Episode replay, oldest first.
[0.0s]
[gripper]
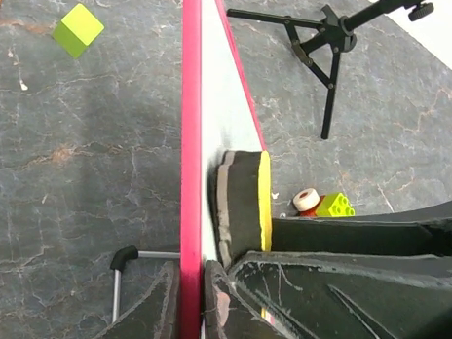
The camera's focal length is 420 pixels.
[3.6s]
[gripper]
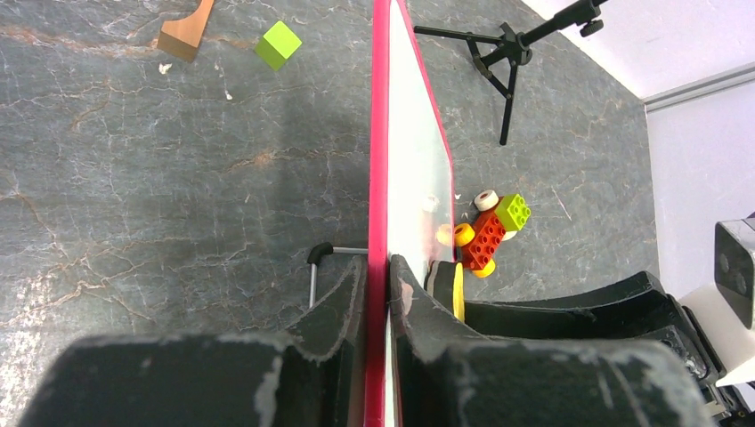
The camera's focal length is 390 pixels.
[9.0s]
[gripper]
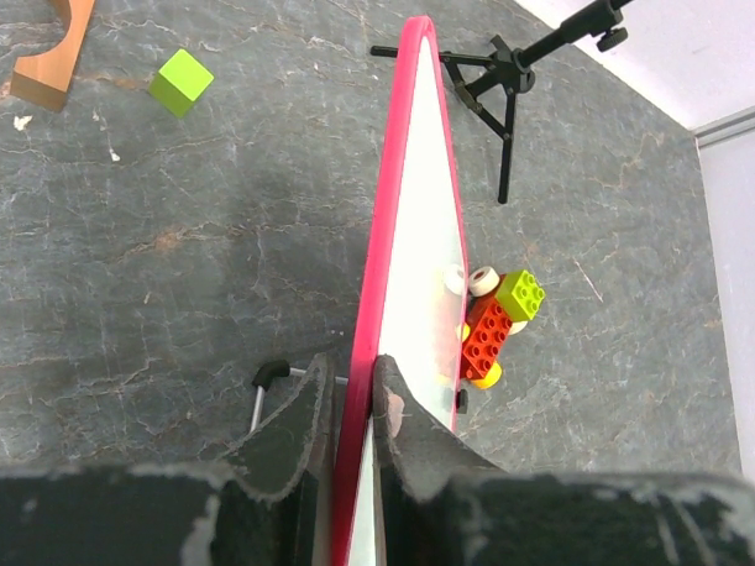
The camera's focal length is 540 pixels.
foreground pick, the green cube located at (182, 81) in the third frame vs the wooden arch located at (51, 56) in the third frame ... The wooden arch.
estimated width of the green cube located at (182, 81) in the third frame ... 3 centimetres.
